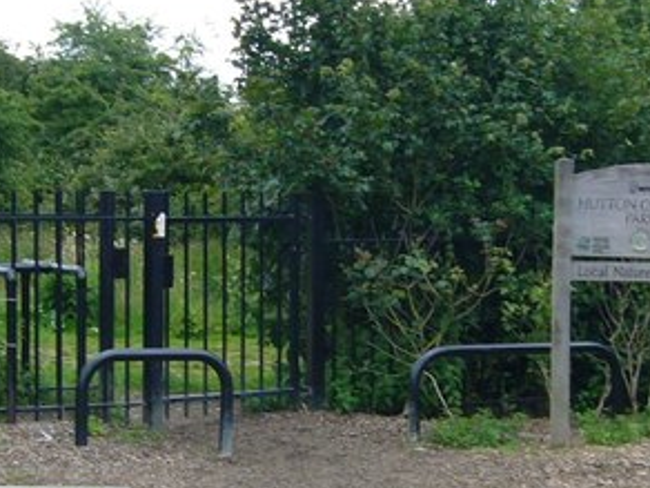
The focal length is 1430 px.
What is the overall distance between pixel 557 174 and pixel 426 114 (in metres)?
2.16

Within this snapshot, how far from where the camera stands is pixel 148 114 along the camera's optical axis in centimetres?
3115

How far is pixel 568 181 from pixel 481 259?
2.38m

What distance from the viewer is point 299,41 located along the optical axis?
38.3 feet

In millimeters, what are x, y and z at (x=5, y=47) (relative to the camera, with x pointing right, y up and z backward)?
(-9389, 5760, -41449)

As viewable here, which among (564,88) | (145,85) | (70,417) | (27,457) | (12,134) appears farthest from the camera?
(145,85)

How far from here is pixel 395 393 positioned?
11209 millimetres

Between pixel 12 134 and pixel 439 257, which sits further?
pixel 12 134

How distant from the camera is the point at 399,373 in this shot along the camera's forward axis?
11.2 meters

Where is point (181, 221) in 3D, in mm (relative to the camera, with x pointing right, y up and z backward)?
(-1011, 157, -10027)

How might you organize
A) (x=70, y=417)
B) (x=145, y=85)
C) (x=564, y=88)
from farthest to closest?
(x=145, y=85) > (x=564, y=88) > (x=70, y=417)

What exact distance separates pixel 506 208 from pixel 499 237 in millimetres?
518

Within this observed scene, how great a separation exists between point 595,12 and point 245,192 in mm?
3785

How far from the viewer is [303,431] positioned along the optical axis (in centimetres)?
999

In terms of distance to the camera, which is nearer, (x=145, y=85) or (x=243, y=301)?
(x=243, y=301)

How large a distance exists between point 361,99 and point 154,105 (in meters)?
21.6

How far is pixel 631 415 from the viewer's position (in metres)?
11.1

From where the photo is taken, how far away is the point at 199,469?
8.44 meters

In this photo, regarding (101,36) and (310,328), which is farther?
(101,36)

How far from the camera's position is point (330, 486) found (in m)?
8.12

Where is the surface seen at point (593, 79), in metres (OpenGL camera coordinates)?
(2.27, 1.40, -12.22)

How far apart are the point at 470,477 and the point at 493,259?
295 centimetres

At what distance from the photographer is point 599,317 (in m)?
12.0
